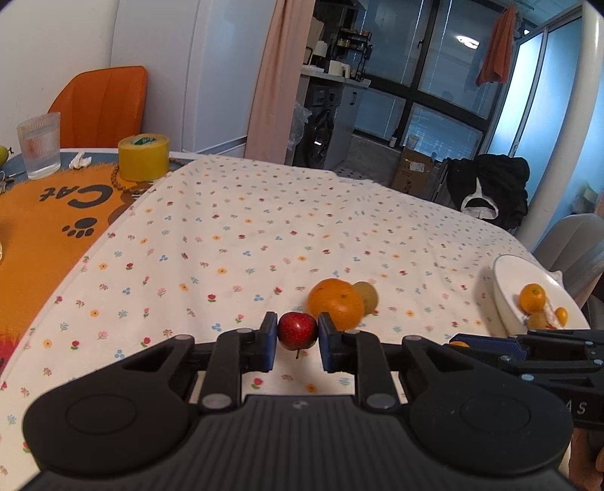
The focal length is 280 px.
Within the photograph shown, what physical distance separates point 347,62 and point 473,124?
4.411 feet

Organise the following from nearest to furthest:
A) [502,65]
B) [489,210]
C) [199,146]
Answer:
1. [199,146]
2. [489,210]
3. [502,65]

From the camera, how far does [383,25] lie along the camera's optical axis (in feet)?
6.573

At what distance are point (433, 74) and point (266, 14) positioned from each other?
2.034 metres

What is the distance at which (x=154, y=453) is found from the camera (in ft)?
0.127

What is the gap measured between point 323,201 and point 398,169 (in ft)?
7.221

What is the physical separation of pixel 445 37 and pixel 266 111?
86.26 inches

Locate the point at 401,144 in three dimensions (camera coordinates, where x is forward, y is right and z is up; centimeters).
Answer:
(247.7, 98.8, 105.8)

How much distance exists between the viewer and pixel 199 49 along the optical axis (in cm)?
63.0

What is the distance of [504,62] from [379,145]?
1485 millimetres

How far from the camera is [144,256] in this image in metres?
0.219

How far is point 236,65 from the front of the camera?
0.798 m

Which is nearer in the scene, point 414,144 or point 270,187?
point 270,187

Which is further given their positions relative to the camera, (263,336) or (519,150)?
(519,150)

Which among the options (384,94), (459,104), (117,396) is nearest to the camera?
(117,396)

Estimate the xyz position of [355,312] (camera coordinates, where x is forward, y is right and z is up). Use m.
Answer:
(0.190, 0.038, -0.042)

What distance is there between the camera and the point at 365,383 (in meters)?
0.066

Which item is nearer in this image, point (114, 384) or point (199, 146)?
point (114, 384)

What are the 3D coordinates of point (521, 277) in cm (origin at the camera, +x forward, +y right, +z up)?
(30.3, 31.1, -3.5)

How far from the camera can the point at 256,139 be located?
1.102 meters

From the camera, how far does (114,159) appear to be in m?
0.379

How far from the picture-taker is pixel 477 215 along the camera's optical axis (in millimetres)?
1050

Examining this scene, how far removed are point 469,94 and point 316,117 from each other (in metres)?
1.663
